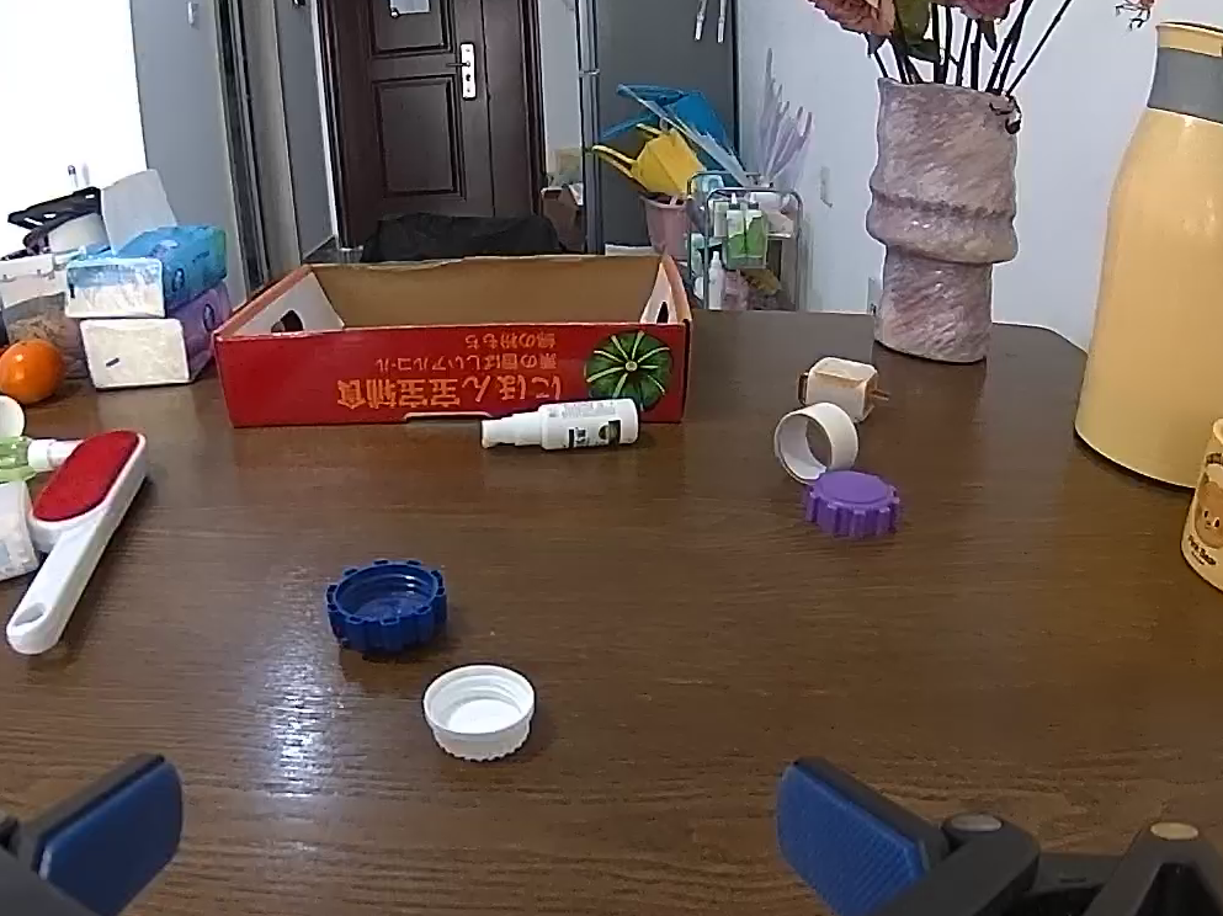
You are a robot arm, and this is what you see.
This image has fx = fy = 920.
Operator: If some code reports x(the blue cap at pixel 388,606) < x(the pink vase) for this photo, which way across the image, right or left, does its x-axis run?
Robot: right
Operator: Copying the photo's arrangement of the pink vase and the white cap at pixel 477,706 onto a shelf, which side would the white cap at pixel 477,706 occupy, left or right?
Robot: left
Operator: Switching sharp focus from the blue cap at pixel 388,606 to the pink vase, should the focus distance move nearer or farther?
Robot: farther
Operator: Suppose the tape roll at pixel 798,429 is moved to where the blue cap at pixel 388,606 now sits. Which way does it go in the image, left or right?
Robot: left
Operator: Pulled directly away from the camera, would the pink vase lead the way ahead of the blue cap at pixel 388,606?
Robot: yes
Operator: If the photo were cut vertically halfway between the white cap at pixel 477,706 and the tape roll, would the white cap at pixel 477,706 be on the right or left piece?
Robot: left
